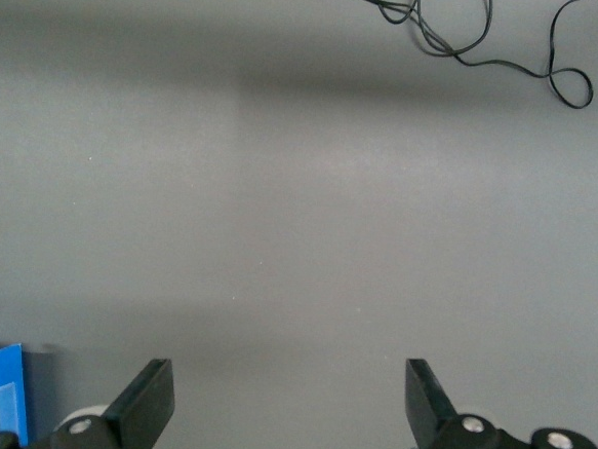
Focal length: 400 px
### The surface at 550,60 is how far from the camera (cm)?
58.4 cm

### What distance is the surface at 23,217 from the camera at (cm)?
59.7 cm

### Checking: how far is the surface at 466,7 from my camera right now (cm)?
58.2 cm

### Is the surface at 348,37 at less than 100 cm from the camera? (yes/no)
yes

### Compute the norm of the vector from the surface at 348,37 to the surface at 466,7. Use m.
0.179 m

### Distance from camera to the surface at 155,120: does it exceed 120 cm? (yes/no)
no

